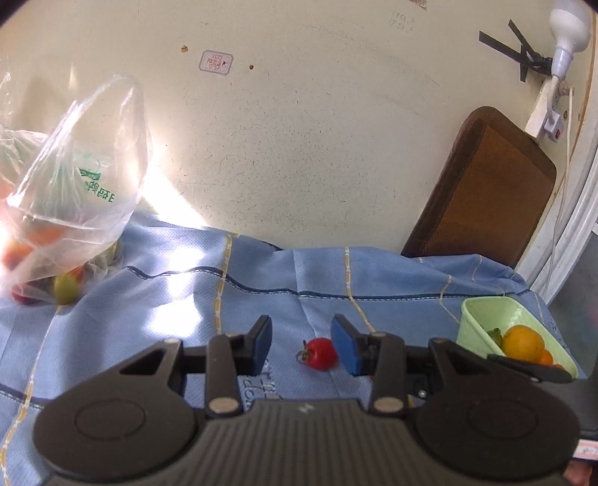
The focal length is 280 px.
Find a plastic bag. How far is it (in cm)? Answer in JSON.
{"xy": [71, 184], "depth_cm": 12.6}
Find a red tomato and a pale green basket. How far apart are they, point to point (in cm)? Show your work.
Red tomato: at (318, 353), depth ≈ 20.4 cm
Pale green basket: at (482, 314), depth ≈ 30.7 cm
Gap across the image ≈ 22.2 cm
Depth gap = 30.7 - 20.4 = 10.3 cm
Straight-line distance = √(gap across the image² + depth gap²) = √(22.2² + 10.3²) = 24.5 cm
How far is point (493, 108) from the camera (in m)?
0.29
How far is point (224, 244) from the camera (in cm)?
28.5
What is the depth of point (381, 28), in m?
0.23
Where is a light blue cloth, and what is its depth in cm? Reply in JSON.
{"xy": [163, 294], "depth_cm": 22.4}
